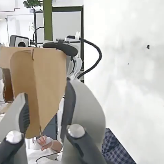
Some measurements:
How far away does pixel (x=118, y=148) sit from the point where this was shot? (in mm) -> 798 millimetres
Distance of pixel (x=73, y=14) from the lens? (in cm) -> 140.0 centimetres
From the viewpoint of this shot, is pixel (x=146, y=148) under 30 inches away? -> yes
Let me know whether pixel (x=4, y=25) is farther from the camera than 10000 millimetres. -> no
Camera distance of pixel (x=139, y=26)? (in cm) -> 35.3 centimetres
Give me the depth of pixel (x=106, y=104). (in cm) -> 55.9 centimetres
